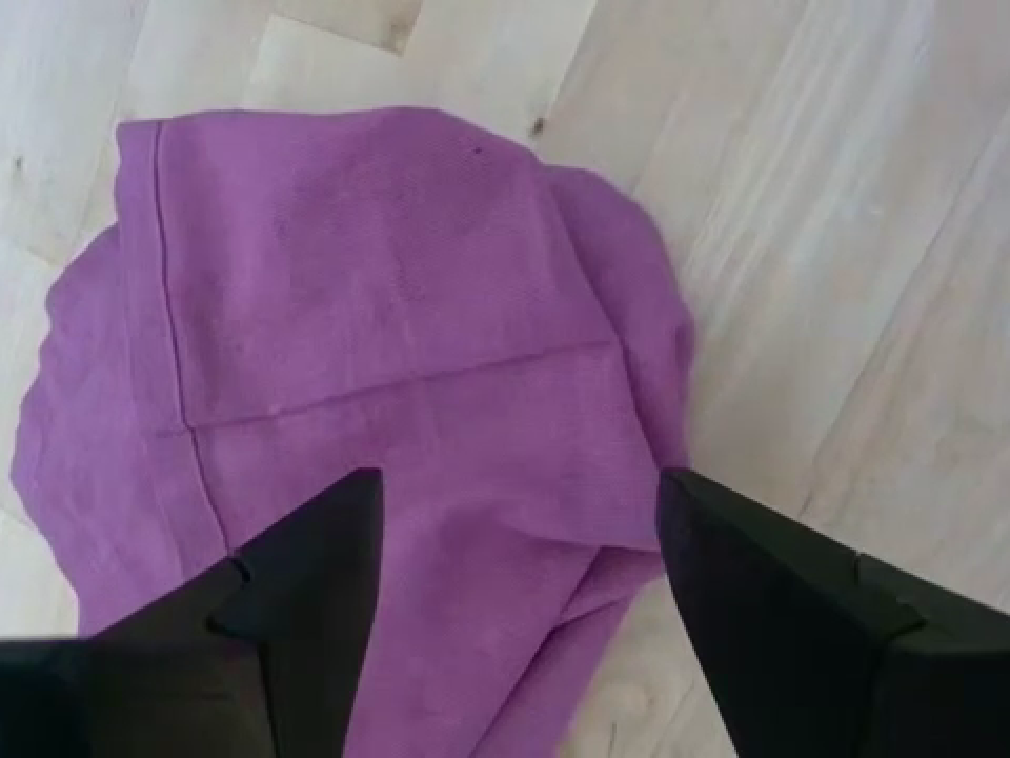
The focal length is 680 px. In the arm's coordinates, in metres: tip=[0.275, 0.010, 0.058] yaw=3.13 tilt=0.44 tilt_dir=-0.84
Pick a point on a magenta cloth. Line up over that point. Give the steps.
Magenta cloth: pixel (354, 361)
Spot straight below the gripper: (572, 464)
Offset right in the picture ≈ -0.053 m
Offset up in the picture ≈ 0.023 m
Picture right, in the arm's axes = (cos(yaw), sin(yaw)) = (cos(3.13), sin(3.13)) = (-1.000, 0.012)
Picture up, in the arm's axes = (-sin(yaw), cos(yaw)) = (-0.012, -1.000)
Move = offset right × picture right + offset up × picture up = -0.053 × (-1.000, 0.012) + 0.023 × (-0.012, -1.000) = (0.053, -0.024) m
Target = tip + move = (0.275, 0.010) + (0.053, -0.024) = (0.328, -0.014) m
Distance to move = √(0.053² + (-0.024)²) = 0.058 m
Lined up before moving (within 0.02 m)? 0.058 ≥ 0.02, so no
